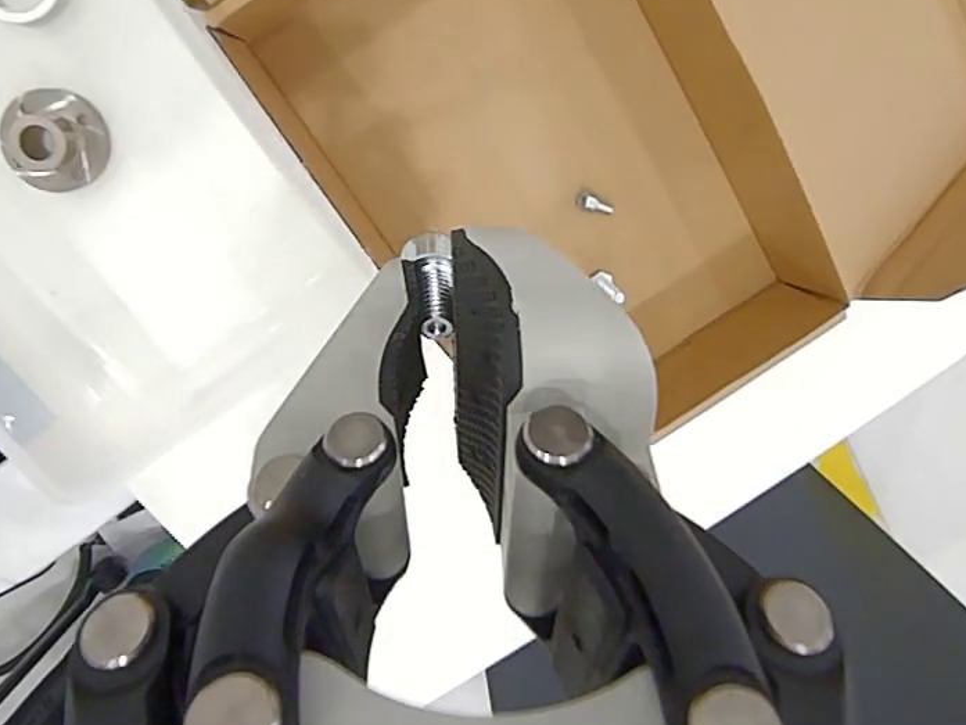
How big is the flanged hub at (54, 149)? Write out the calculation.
Physical size ≈ 5.5 cm
Edge pixels: (54, 89), (54, 191)
Size in pixels = 191 − 89 = 102 px
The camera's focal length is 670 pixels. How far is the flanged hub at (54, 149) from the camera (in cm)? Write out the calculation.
Depth = focal length × physical size ÷ size in pixels = 670 × 5.5 ÷ 102 = 36.1 cm
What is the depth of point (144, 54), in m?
0.358
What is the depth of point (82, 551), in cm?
108.1
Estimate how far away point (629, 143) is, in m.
0.408
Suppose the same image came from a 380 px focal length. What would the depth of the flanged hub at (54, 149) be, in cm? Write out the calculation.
Depth = focal length × physical size ÷ size in pixels = 380 × 5.5 ÷ 102 = 20.5 cm
